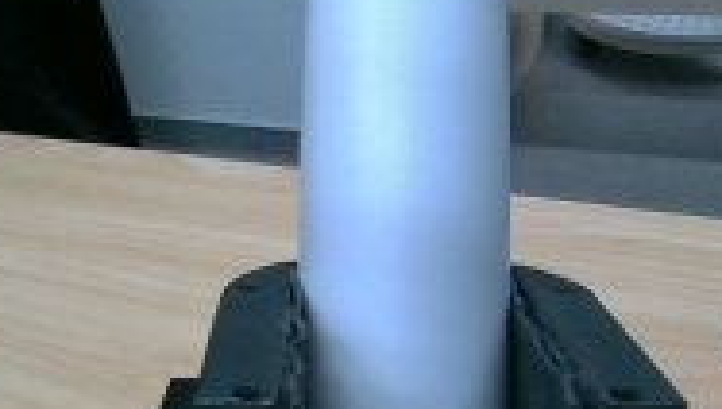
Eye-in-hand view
Tell me the distance between the camera and the spot at (415,299). Use inches. Round it. Number only.
Answer:
4
is the spot at (148,245) further away than 9 in from cam
Answer:
yes
depth from camera for the spot at (333,407)
Use inches. Round it. Number only.
Answer:
4
Under 10 in from the camera, the spot at (160,245)?
Answer:
no
Need depth of the spot at (48,171) from the camera. Use inches. Round it. Number only.
Answer:
22
Give me the range from the camera to the spot at (445,391). Use inches. Round it. Number only.
Answer:
3
What distance separates the spot at (361,187) from the camera in inches? Round it. Number only.
Answer:
4
